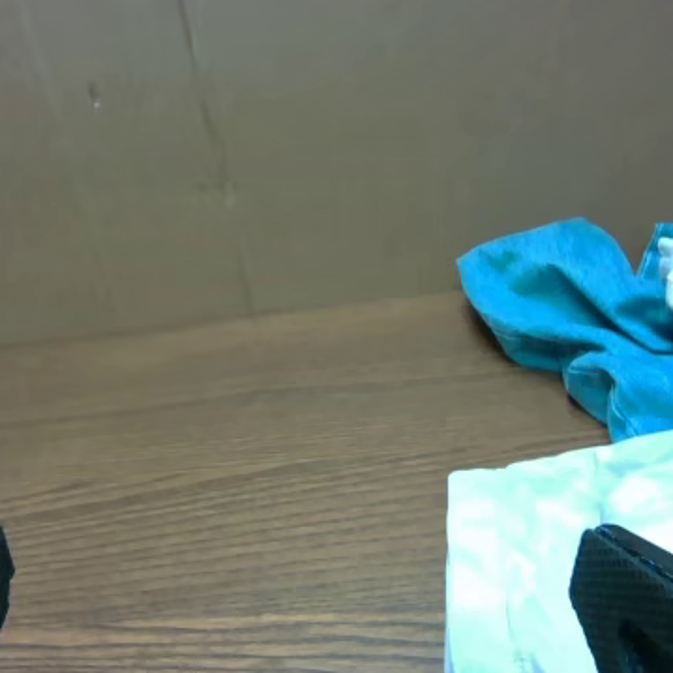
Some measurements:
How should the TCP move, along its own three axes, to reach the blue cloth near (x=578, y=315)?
206 mm right; 100 mm down; 335 mm forward
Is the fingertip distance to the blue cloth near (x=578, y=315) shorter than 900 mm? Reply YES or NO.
YES
